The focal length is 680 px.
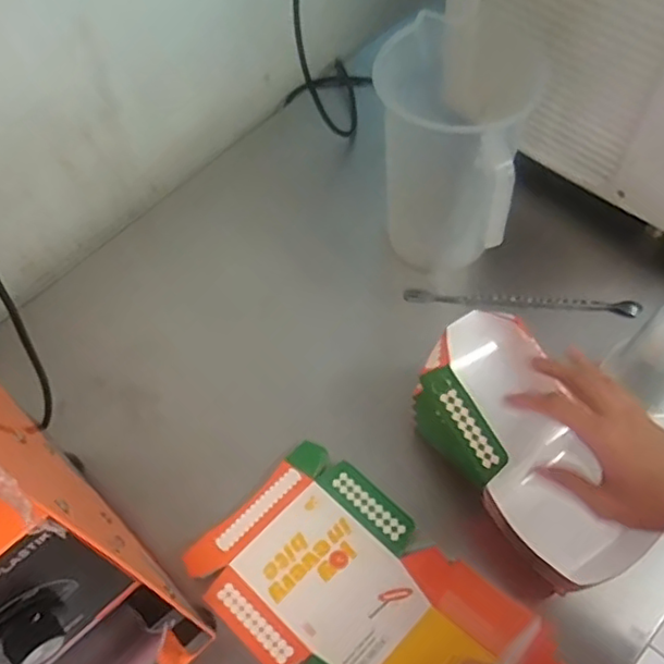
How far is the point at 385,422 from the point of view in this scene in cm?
72.3

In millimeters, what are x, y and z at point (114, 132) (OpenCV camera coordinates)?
(-242, -220, 785)

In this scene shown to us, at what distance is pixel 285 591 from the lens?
0.571m

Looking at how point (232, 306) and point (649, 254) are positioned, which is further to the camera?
point (232, 306)

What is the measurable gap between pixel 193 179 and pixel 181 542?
0.472 m

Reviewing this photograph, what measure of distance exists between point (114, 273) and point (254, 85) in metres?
0.314

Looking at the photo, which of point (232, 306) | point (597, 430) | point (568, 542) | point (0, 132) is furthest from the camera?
point (232, 306)

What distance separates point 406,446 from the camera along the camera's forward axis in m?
0.710

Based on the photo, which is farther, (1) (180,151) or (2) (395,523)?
(1) (180,151)

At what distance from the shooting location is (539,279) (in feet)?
2.932

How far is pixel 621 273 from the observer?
32.89 inches

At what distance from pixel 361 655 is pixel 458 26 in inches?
24.74

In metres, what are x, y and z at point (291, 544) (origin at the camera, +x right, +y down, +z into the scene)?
(-0.037, 0.190, 0.590)

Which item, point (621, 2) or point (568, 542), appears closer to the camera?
point (568, 542)

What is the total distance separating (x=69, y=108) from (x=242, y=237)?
289 millimetres

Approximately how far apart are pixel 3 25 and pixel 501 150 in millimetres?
450

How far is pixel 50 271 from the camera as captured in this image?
2.678ft

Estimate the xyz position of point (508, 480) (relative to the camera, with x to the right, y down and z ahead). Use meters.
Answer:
(0.144, 0.121, 0.540)

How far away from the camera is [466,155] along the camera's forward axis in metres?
0.637

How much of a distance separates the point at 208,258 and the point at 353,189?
0.218m

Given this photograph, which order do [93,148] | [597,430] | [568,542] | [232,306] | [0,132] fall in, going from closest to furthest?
[597,430], [568,542], [0,132], [93,148], [232,306]

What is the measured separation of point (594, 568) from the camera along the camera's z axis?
1.656 feet

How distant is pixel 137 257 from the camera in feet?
2.990
